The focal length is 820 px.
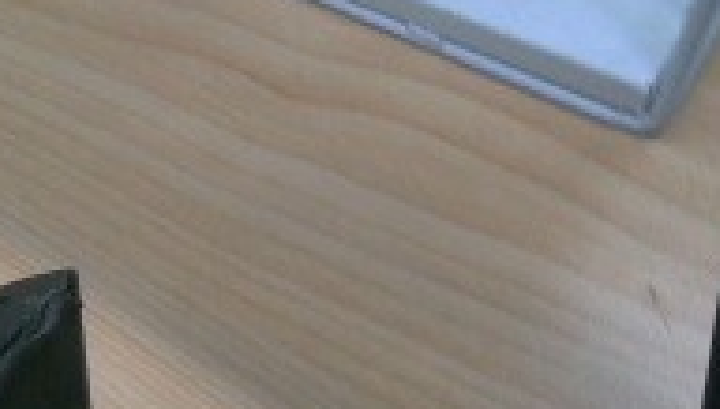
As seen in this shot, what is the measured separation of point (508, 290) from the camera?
0.175 m

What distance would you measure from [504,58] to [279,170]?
2.38 inches

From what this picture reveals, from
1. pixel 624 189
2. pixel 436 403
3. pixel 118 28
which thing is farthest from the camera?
pixel 118 28

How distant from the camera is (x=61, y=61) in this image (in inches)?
8.52

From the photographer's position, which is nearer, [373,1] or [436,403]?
[436,403]

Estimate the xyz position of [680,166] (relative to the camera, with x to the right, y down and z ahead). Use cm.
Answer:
(7.3, -0.8, 18.9)

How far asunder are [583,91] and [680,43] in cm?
2.3

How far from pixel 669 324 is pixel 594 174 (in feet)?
0.127

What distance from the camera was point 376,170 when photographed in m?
0.193

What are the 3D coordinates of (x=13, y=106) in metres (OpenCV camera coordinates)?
(-0.090, -0.025, 0.209)

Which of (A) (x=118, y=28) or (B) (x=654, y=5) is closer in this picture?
(B) (x=654, y=5)

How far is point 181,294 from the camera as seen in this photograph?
0.179 m

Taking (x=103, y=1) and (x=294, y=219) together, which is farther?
(x=103, y=1)

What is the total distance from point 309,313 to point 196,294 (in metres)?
0.026

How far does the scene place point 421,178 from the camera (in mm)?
191

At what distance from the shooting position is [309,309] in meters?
0.175

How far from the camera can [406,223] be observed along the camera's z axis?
0.185m

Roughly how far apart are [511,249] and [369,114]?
4.9 cm

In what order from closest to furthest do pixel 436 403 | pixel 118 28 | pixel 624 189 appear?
pixel 436 403 < pixel 624 189 < pixel 118 28

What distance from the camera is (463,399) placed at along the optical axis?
16.3 centimetres

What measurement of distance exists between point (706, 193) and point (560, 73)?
0.042 metres

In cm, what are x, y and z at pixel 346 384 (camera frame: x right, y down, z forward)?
(-0.3, 3.7, 16.6)

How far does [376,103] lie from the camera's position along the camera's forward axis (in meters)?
0.203
